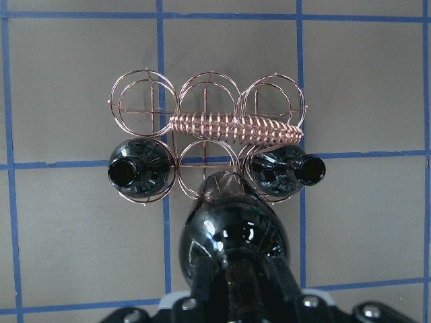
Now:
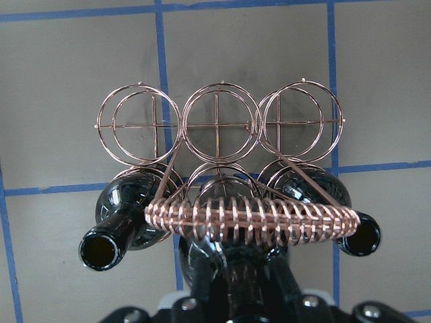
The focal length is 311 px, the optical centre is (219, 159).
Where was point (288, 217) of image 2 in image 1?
[259, 124]
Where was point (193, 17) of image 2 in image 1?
[188, 24]
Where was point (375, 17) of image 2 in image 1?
[334, 33]
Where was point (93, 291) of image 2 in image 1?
[88, 258]
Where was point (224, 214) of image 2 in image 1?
[220, 120]
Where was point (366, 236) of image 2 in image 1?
[316, 169]
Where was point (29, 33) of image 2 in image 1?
[47, 29]
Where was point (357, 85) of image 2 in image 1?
[320, 86]
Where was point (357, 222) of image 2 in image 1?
[303, 134]
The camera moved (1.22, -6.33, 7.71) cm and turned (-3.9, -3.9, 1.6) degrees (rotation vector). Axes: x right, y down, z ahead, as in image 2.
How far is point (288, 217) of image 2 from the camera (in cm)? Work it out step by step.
In image 1: (259, 124)
Lens distortion: small
Corrected for the turn = (259, 124) rotated by (3.9, 3.9, -1.6) degrees = (280, 100)
Parallax in y = 100 - 217 = -117 px
Pixels from centre = 100 - 159 = -59 px
Depth = (focal length · move down - pixels from centre · move ahead) / parallax = (311 · (-6.33) - (-59) · 7.71) / (-117) = (-1968.63 - (-454.89)) / (-117) = -1513.74 / (-117) = 12.9 cm
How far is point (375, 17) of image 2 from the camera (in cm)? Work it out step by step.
In image 1: (334, 33)
Lens distortion: small
Corrected for the turn = (334, 33) rotated by (3.9, 3.9, -1.6) degrees = (359, 0)
Parallax in y = 0 - 17 = -17 px
Pixels from centre = 0 - 159 = -159 px
Depth = (focal length · move down - pixels from centre · move ahead) / parallax = (311 · (-6.33) - (-159) · 7.71) / (-17) = (-1968.63 - (-1225.89)) / (-17) = -742.74 / (-17) = 43.7 cm
